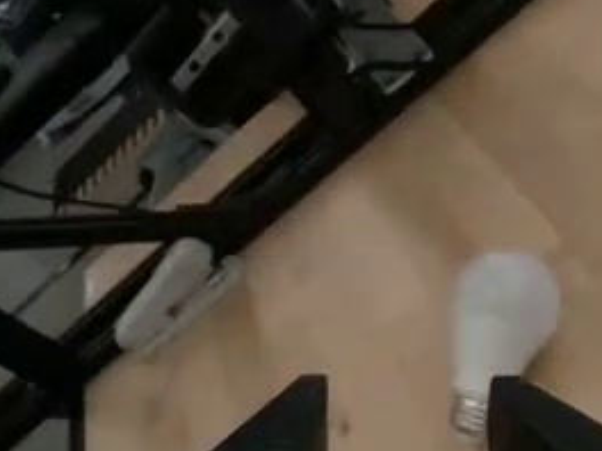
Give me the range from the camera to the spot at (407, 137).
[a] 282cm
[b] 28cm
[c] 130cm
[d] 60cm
[d] 60cm
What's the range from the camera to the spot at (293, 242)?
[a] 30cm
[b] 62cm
[b] 62cm
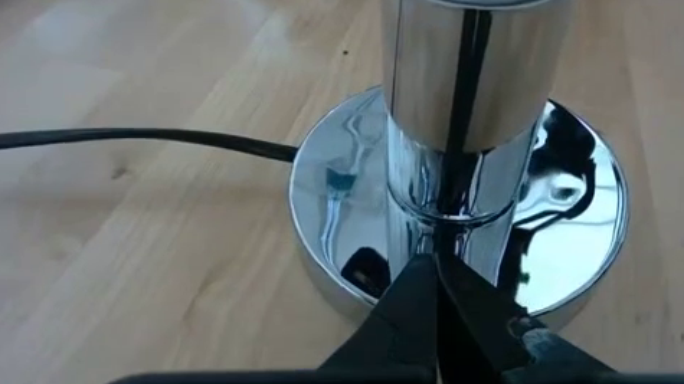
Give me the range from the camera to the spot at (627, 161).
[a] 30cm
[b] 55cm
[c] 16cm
[c] 16cm
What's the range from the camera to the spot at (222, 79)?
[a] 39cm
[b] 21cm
[b] 21cm
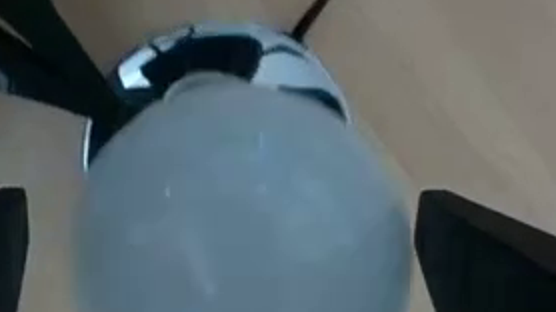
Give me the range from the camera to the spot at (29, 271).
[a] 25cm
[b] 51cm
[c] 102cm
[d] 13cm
[a] 25cm
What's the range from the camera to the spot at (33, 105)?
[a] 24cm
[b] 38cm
[a] 24cm
